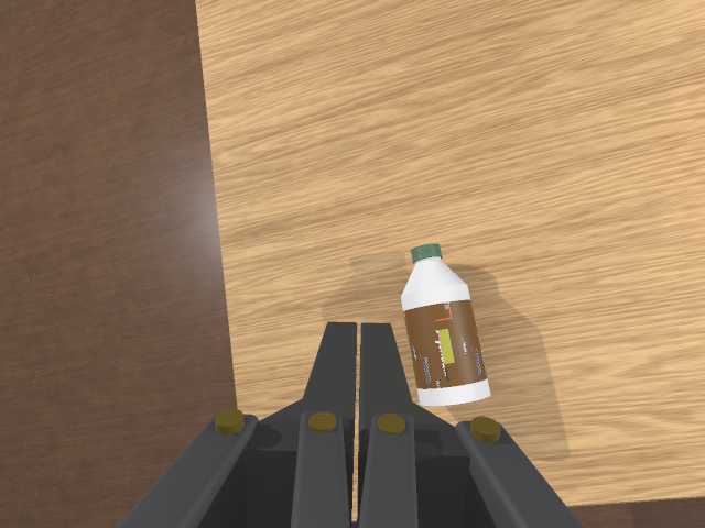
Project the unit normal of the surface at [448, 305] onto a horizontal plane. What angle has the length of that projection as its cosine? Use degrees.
67 deg
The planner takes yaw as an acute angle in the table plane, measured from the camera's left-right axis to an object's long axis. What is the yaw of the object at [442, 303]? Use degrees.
81 deg
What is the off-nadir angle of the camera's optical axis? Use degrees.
17 deg
